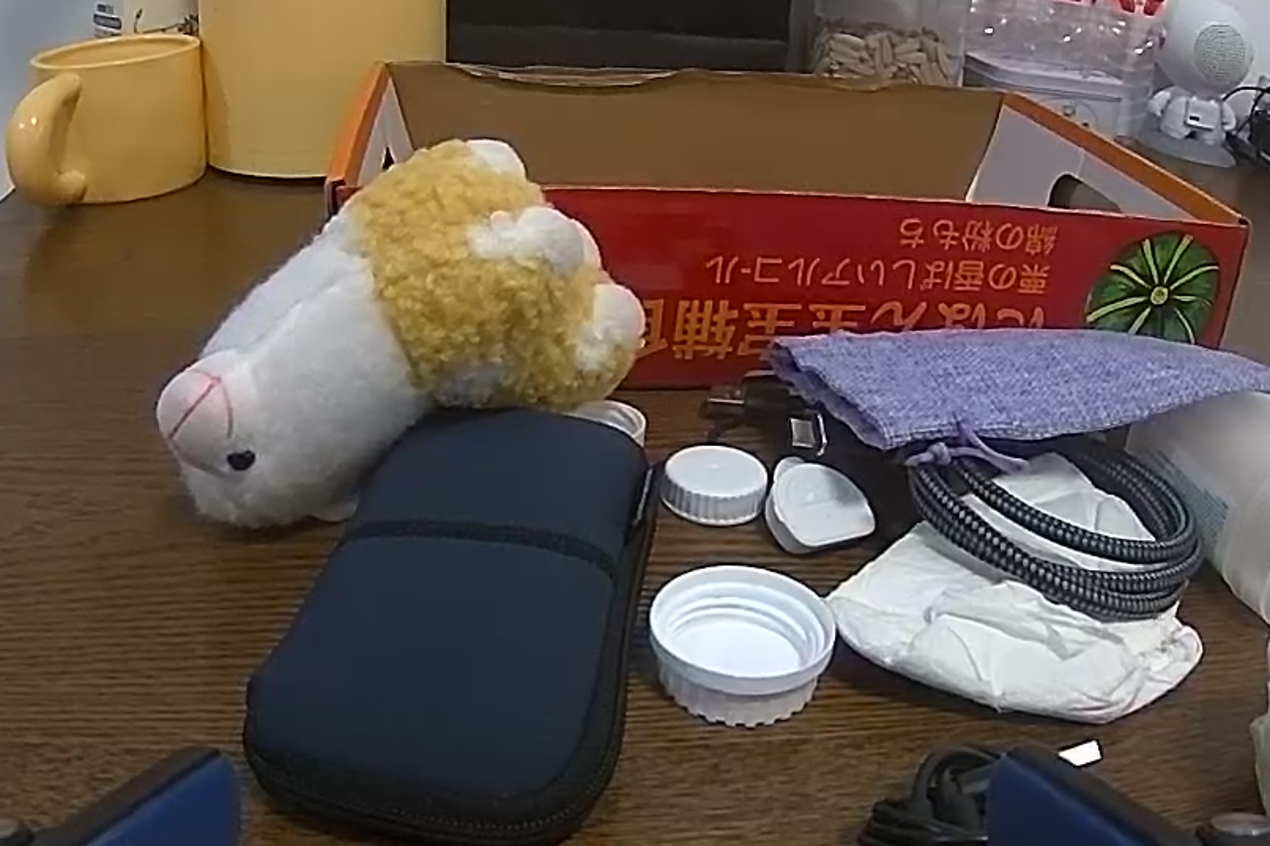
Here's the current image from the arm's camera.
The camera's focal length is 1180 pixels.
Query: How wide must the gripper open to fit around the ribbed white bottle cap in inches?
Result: 1.6 inches
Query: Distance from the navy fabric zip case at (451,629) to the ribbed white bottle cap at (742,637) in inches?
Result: 2.5 inches
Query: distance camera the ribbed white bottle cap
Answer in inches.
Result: 10.1 inches
